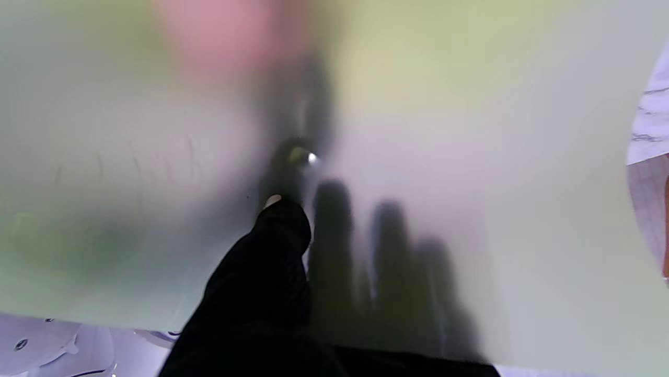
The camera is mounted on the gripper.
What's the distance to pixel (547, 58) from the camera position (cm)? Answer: Approximately 13.8 centimetres
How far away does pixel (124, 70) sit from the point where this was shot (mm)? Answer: Approximately 128 millimetres
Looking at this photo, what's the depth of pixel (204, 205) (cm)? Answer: Approximately 14.5 centimetres
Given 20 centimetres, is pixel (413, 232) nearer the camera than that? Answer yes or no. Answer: Yes
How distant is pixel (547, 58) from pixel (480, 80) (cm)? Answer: Approximately 3.4 centimetres
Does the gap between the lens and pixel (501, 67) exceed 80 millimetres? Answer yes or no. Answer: Yes
